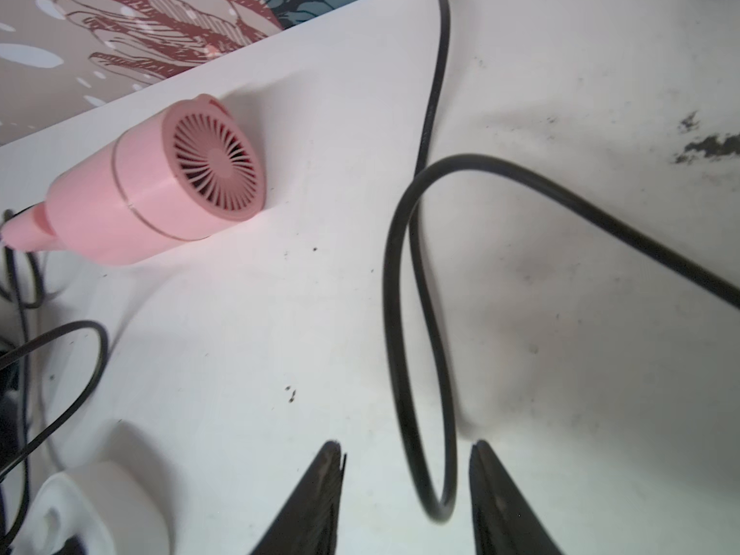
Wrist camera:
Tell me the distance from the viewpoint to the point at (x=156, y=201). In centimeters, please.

Approximately 18.4 centimeters.

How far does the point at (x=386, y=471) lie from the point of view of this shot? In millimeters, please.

Approximately 152 millimeters.

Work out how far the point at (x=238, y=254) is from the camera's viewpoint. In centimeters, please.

Approximately 22.8 centimeters.

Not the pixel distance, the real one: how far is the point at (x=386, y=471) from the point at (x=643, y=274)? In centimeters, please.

Approximately 13.5 centimeters.

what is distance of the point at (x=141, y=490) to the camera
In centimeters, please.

Approximately 21.8 centimeters.

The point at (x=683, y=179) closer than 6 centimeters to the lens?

No.

